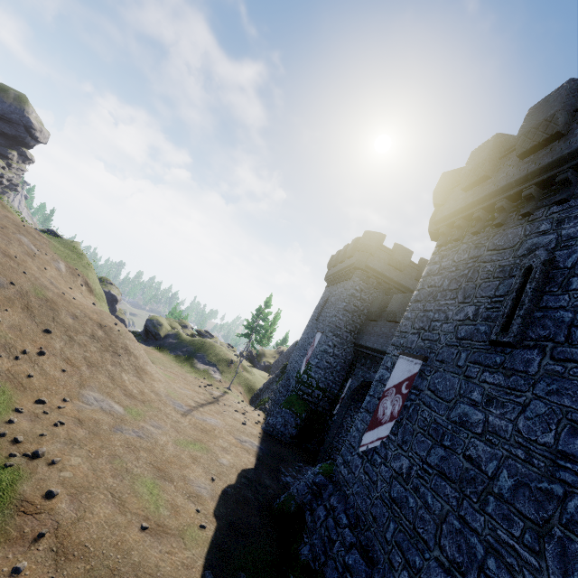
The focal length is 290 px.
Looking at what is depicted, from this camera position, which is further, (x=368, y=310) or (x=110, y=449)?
(x=368, y=310)

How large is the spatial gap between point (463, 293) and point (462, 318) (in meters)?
1.05

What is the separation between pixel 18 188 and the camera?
253ft

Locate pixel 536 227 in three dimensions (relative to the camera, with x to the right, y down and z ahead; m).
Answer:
(6.97, -1.75, 8.16)

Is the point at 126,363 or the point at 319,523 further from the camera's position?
the point at 126,363

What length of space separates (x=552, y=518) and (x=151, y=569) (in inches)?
345

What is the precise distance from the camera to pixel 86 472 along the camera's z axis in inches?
357

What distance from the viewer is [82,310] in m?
18.5

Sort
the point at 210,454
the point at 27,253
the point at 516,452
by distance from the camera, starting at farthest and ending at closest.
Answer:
the point at 27,253 > the point at 210,454 > the point at 516,452

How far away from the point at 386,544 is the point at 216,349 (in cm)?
2910

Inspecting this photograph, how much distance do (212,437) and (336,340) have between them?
37.0ft

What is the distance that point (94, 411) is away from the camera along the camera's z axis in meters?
12.4

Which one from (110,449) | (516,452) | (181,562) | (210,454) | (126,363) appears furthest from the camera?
(126,363)

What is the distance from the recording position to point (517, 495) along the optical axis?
532 cm

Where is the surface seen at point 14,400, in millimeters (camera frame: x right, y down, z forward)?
(-9966, 4055, 10508)

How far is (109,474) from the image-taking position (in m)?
9.47

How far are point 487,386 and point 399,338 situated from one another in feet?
16.5

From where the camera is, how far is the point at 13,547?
6.45 m

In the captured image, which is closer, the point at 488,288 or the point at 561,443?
the point at 561,443

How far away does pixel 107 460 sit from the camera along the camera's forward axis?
10031mm

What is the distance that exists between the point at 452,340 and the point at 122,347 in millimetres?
18261

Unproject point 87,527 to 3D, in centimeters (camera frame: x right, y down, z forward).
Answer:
(-520, 615, 744)

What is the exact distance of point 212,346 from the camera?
114 feet
